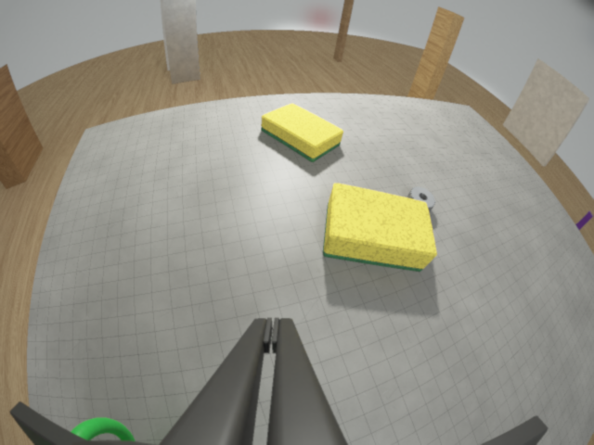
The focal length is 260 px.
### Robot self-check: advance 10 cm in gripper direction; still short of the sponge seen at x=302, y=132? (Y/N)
Y

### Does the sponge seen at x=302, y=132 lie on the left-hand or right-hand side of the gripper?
right

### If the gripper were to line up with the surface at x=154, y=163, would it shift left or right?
left

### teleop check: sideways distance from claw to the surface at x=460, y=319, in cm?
17.3 cm right

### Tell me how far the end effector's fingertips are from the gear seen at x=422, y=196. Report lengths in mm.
256 mm

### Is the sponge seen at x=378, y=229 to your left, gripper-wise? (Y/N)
N

